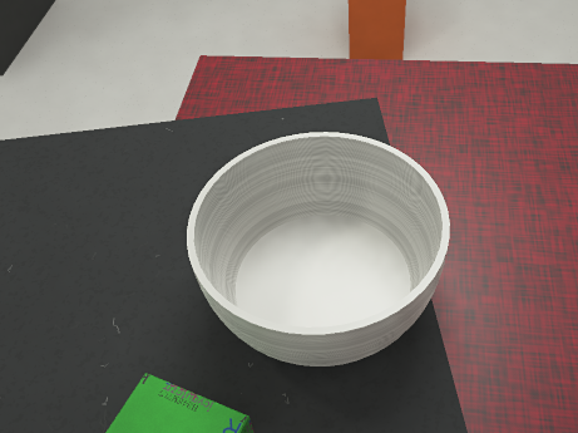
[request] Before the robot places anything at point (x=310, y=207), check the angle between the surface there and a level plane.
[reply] ~61°
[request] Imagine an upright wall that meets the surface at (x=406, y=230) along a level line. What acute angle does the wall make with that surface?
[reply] ~23°
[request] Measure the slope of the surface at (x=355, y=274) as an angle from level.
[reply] ~0°
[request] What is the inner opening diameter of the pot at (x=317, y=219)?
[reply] ~6 inches
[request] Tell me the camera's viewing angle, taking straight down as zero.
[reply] ~41°
